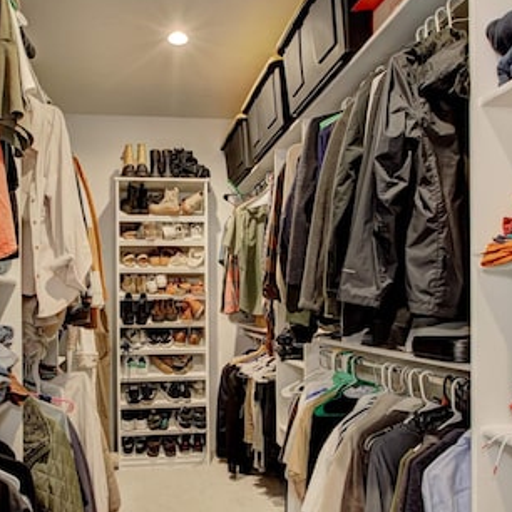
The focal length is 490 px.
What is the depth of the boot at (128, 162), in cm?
345.9
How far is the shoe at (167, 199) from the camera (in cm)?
340.2
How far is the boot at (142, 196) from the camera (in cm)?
345.5
